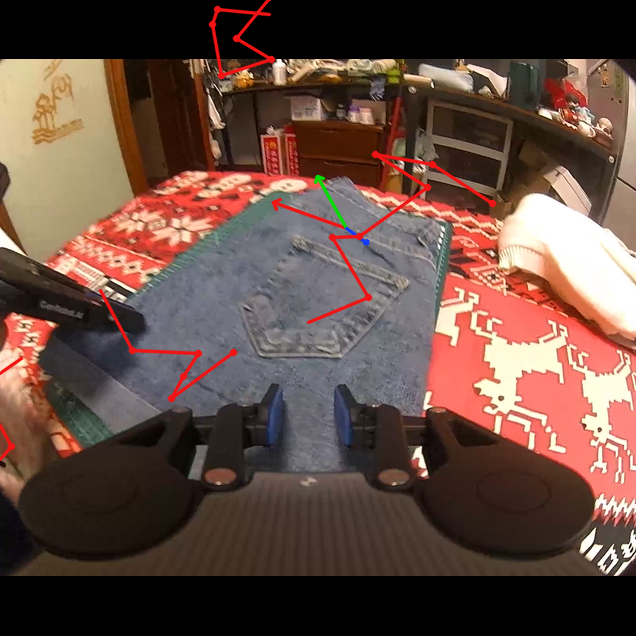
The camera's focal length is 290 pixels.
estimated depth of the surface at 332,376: 19.2 cm
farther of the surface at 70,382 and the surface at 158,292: The surface at 158,292
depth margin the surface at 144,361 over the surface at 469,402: 3.1 cm
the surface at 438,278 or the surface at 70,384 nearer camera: The surface at 70,384
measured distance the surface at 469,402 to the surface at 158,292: 28.5 cm
